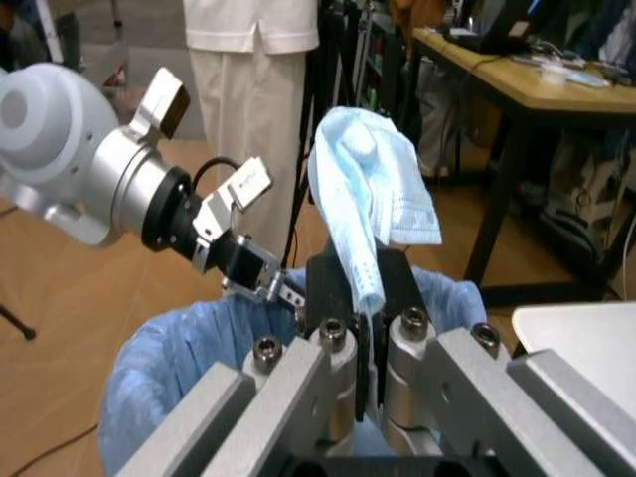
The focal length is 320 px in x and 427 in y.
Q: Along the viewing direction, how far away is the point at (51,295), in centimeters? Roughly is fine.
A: about 131 centimeters
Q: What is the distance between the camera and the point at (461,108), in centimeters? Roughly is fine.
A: about 187 centimeters
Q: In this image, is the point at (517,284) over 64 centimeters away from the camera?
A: yes
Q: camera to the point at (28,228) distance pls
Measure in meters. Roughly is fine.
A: about 1.56 meters
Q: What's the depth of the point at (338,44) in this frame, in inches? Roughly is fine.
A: about 33 inches
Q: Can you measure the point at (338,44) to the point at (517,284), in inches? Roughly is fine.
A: about 48 inches
